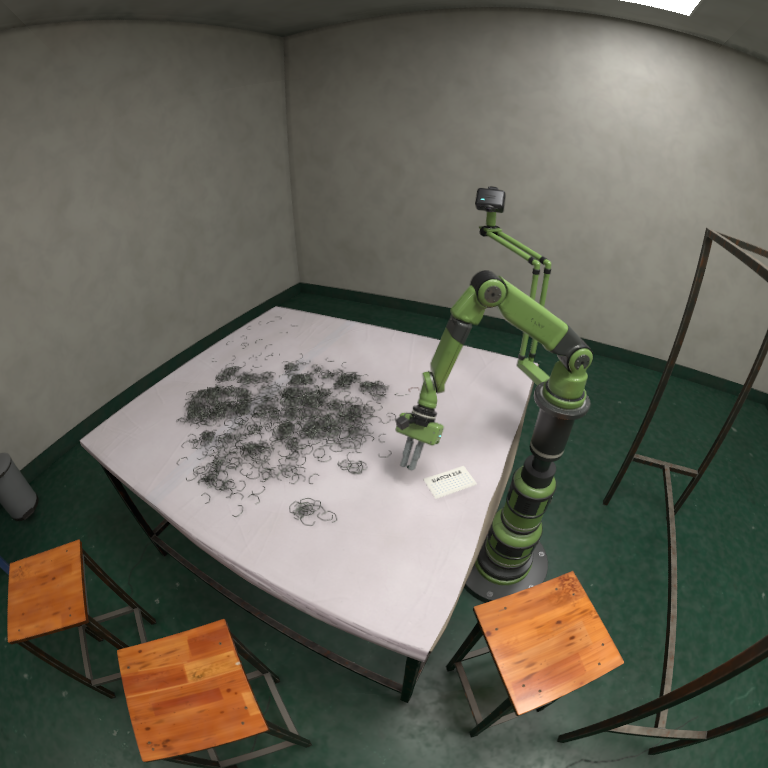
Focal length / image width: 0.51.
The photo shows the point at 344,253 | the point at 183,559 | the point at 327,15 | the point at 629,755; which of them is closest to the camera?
the point at 629,755

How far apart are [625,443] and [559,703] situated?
65.62 inches

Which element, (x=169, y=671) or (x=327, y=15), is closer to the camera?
(x=169, y=671)

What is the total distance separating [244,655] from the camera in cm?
90.2

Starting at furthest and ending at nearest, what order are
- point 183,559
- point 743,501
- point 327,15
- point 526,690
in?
point 327,15 → point 743,501 → point 183,559 → point 526,690

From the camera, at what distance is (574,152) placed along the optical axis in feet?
7.676

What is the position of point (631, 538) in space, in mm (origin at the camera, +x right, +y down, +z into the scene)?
(1247, 779, 1611)

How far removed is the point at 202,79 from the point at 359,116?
139.1cm

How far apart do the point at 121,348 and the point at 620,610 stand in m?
3.386

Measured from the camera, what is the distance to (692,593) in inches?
50.62

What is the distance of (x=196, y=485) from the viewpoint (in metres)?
1.018

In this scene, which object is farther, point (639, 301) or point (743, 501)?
point (639, 301)

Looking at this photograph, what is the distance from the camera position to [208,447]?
1.149 meters

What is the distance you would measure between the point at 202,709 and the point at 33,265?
2.459 metres

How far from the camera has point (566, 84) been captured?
2.069 m

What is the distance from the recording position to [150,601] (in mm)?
1370

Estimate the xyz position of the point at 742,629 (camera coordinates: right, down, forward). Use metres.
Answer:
(1.701, 1.165, 1.045)

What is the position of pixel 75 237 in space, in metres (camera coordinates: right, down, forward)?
(-1.963, -0.932, 1.848)

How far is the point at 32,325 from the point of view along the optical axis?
1.732m

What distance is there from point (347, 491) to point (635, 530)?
1597mm

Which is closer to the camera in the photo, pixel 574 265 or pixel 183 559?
pixel 183 559

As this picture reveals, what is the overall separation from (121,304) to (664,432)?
3908 millimetres

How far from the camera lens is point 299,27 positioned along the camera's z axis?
95.94 inches
